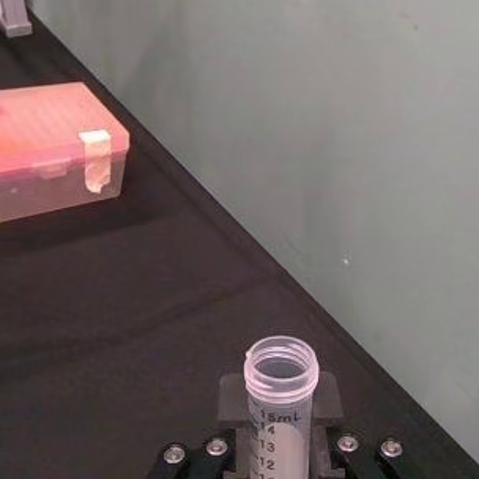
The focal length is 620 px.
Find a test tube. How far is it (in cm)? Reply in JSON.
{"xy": [281, 364], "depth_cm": 15.0}
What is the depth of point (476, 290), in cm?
73.4
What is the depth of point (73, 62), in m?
0.617
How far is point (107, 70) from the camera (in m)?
1.362
